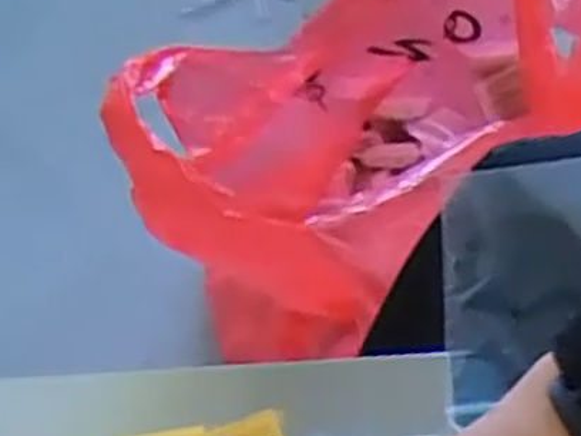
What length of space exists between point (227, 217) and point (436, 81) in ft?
1.231

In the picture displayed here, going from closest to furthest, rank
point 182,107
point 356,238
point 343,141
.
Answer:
point 356,238 < point 182,107 < point 343,141

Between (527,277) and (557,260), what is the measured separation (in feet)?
0.043

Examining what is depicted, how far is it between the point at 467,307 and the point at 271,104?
0.480m

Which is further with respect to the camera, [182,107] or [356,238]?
[182,107]

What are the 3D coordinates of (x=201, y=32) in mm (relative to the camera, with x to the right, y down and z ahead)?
(-101, -216, 1249)

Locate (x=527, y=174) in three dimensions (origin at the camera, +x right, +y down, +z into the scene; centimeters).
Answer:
(9.3, -1.7, 40.7)

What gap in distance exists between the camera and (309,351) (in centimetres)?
87.9

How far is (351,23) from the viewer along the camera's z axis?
921 millimetres

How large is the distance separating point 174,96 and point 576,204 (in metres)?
0.434

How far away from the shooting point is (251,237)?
690 mm

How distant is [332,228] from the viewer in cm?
69.7

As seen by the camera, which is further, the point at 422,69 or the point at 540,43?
the point at 422,69

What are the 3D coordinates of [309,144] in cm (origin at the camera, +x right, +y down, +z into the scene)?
(1.8, -6.3, 91.1)

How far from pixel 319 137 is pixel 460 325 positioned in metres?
0.529

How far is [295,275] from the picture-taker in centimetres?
73.2

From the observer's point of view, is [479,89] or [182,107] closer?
[182,107]

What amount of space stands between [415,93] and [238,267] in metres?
0.329

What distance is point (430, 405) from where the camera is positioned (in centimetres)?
39.5

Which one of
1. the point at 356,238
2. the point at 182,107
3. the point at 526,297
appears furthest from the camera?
the point at 182,107

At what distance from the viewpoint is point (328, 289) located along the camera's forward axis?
76.3 centimetres

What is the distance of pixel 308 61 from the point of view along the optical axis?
853mm

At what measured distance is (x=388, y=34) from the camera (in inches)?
37.53
